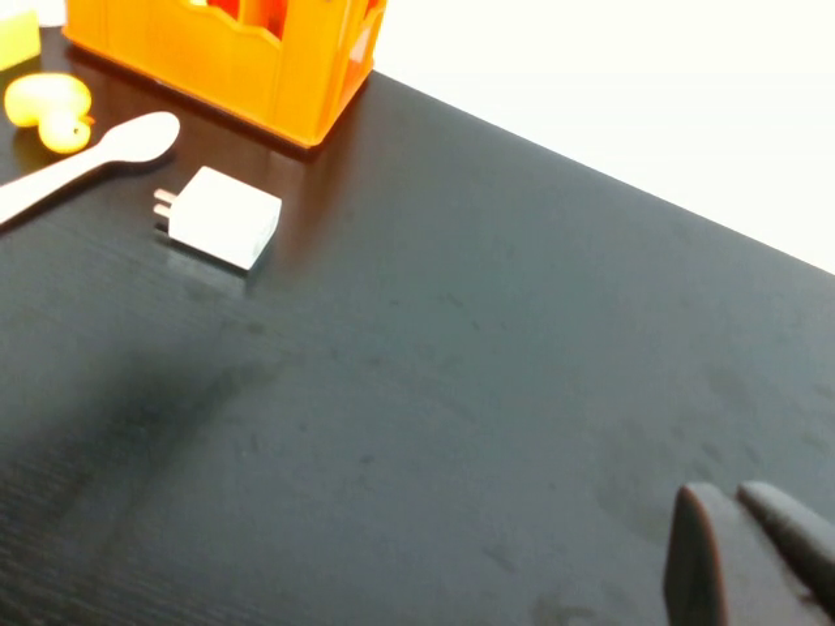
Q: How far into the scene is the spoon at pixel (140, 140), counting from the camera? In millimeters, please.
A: roughly 533 mm
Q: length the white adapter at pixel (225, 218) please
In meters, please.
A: roughly 0.073 m
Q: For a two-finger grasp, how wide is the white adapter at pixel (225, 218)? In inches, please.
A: roughly 2.0 in
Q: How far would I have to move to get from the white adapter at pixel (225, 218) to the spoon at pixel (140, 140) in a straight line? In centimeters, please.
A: roughly 10.1 cm
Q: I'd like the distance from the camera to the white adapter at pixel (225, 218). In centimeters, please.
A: roughly 48.7 cm
